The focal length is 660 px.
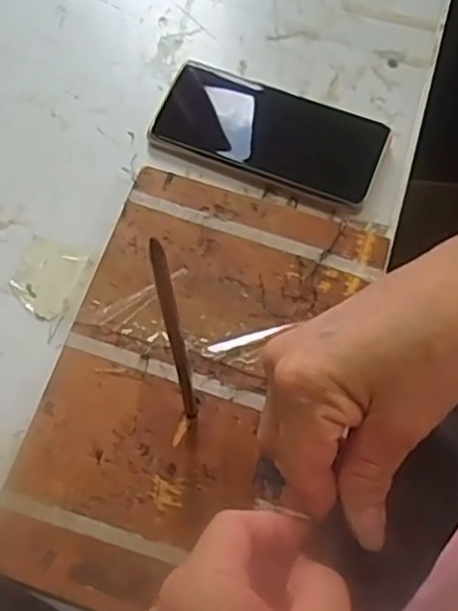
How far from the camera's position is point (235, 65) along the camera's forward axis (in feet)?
1.680

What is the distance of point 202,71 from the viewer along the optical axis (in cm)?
49.1

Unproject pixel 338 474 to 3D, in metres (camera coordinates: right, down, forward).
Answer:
(0.041, 0.064, 0.254)

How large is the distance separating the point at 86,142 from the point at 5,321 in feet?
0.477

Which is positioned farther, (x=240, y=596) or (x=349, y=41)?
(x=349, y=41)

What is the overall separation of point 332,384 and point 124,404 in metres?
0.196

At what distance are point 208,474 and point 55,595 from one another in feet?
0.351

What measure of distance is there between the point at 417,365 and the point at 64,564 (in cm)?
23.8

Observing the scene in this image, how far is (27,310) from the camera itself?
1.399ft

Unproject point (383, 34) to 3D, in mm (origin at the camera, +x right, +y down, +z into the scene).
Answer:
(122, -214, 524)

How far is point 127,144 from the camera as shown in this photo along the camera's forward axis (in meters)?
0.476

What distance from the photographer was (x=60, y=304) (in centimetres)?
42.8

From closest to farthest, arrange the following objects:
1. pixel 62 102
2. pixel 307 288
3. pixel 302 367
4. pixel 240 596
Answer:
pixel 240 596 → pixel 302 367 → pixel 307 288 → pixel 62 102

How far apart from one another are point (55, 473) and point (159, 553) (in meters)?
0.076

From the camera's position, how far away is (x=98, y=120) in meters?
0.483

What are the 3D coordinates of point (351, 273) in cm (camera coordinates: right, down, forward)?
(8.0, -2.1, 43.6)

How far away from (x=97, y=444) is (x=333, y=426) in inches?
7.71

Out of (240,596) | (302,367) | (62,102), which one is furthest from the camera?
(62,102)

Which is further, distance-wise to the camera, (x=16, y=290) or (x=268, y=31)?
(x=268, y=31)

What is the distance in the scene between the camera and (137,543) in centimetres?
37.0

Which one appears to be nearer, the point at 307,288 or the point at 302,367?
the point at 302,367

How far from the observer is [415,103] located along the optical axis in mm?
503

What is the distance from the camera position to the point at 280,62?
20.11 inches
